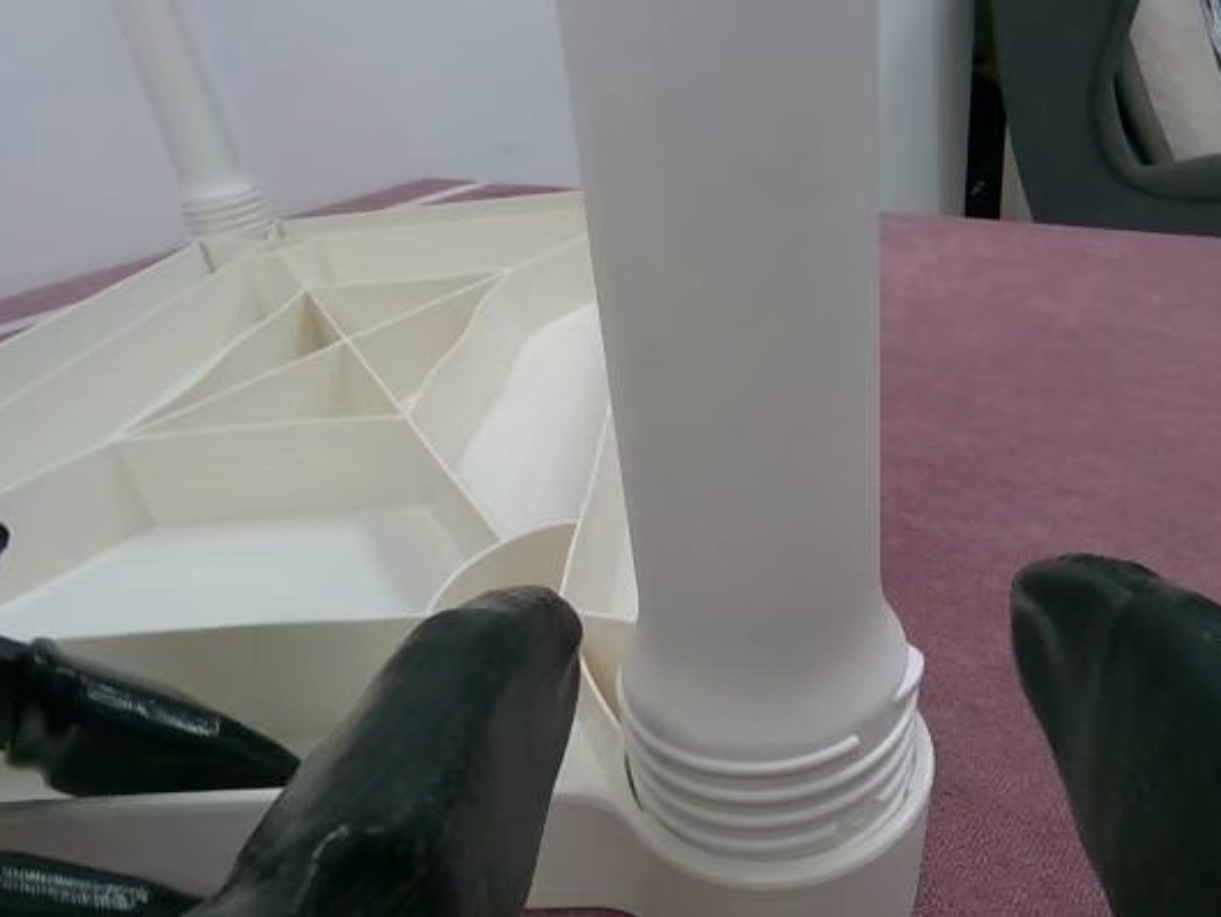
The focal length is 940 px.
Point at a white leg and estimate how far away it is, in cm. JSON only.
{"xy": [724, 114], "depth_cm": 9.4}
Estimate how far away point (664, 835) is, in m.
0.144
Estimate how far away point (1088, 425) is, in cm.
32.7
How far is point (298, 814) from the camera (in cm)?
6.2
